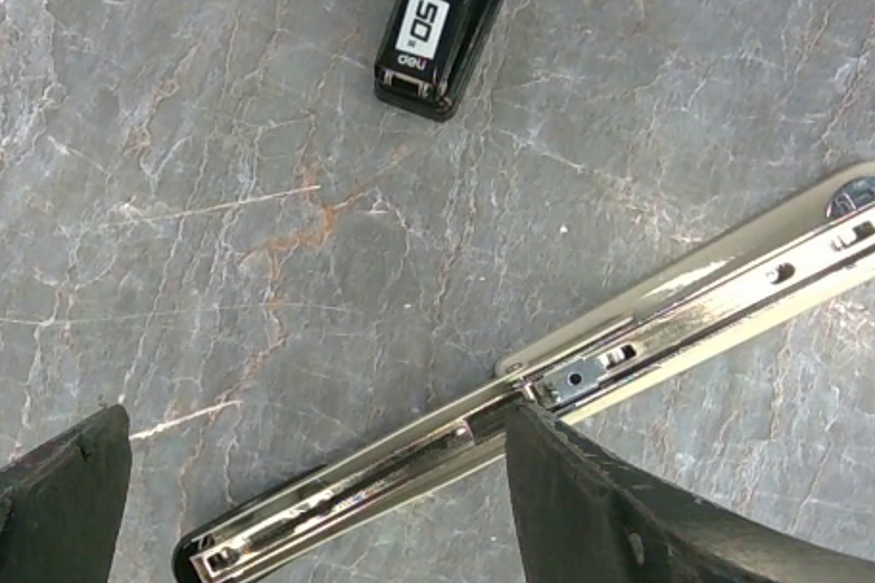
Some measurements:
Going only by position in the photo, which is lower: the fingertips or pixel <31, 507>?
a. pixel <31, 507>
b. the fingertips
a
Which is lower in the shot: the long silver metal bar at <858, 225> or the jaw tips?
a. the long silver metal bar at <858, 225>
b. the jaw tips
b
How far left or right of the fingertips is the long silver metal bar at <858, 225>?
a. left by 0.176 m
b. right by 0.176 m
b
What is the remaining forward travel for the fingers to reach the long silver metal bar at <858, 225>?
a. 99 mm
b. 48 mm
a
